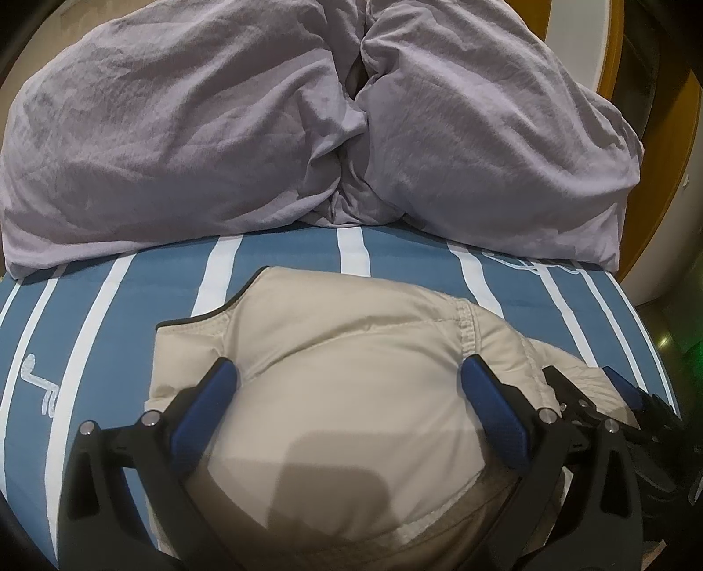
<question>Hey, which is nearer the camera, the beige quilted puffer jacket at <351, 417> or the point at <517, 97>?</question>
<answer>the beige quilted puffer jacket at <351, 417></answer>
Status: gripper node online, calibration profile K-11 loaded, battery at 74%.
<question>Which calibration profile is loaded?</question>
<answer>The loaded calibration profile is K-11.</answer>
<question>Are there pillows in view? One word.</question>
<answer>Yes</answer>
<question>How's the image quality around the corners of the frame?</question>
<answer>Dark, vignetted corners</answer>
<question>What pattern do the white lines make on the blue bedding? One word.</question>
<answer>Stripes</answer>
